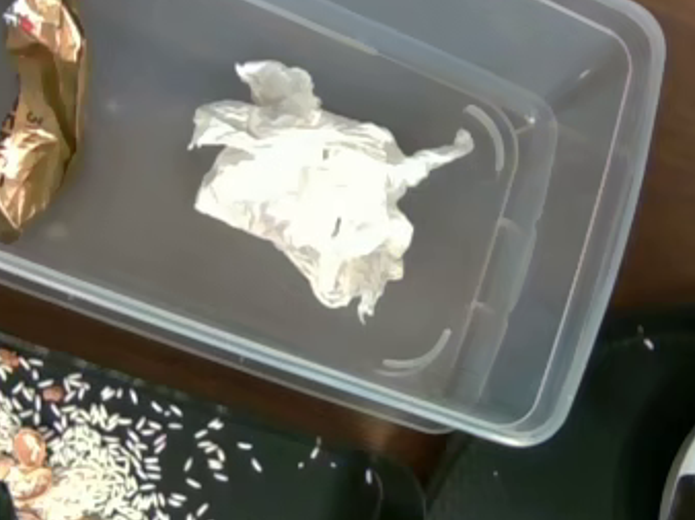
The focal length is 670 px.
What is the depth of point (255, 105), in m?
0.31
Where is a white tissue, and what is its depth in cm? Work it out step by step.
Position in the image: (313, 173)
Opposite edges: (197, 109), (412, 227)
Size in pixels = √((412 − 197)² + (227 − 109)²) = 245 px
Physical size ≈ 11.2 cm
Distance from the camera = focal length × physical size / size in pixels = 670 × 11.2 / 245 = 30.6 cm
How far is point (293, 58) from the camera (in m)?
0.35
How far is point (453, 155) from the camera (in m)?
0.33
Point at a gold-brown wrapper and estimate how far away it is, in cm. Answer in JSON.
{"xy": [33, 155], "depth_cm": 29.0}
